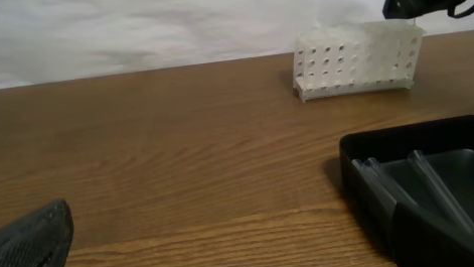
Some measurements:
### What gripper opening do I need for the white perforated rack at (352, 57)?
approx. 10.1 cm

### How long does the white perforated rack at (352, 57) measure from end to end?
approx. 19.0 cm

